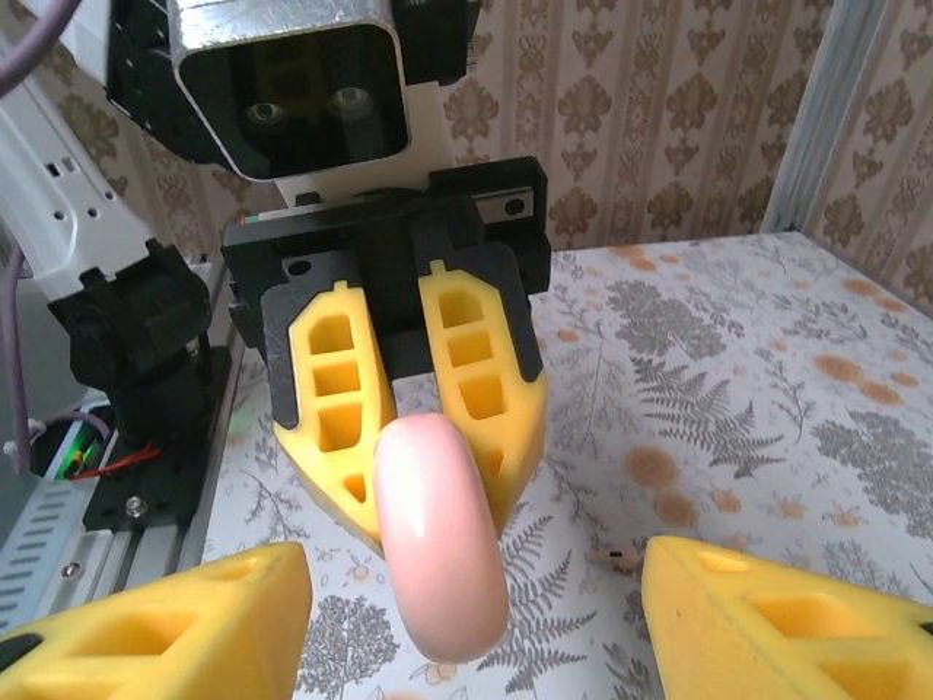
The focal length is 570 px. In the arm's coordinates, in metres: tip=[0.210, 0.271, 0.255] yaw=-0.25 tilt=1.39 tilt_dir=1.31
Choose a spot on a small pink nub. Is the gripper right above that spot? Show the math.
Small pink nub: pixel (435, 518)
Spot straight below the gripper: (475, 613)
Error right in the picture ≈ -0.008 m
Error up in the picture ≈ 0.011 m
Picture right, in the arm's axes = (cos(yaw), sin(yaw)) = (cos(-0.25), sin(-0.25)) = (0.969, -0.247)
Picture up, in the arm's axes = (-sin(yaw), cos(yaw)) = (0.247, 0.969)
Move = error right · picture right + error up · picture up = -0.008 · (0.969, -0.247) + 0.011 · (0.247, 0.969) = (-0.005, 0.013) m
New position = tip + move = (0.210, 0.271) + (-0.005, 0.013) = (0.205, 0.284) m
Length of the move = √((-0.005)² + 0.013²) = 0.014 m
Lined up (within 0.02 m)? 0.014 < 0.02, so yes
